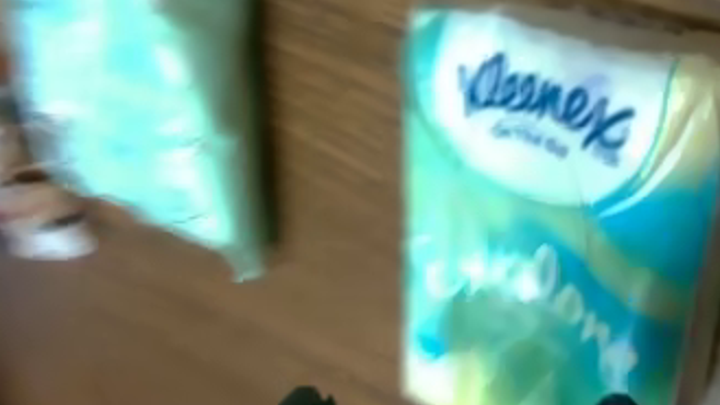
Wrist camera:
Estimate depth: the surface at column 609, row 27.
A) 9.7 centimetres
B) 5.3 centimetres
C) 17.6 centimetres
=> A)
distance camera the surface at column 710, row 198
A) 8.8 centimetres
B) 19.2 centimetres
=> A)
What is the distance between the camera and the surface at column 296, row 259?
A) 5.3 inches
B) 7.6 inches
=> B)
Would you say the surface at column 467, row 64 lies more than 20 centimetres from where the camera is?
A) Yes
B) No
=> B)
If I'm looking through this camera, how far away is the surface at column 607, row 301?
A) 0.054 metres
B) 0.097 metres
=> B)
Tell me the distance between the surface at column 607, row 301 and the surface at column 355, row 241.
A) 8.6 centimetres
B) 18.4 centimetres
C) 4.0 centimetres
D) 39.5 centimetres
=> A)
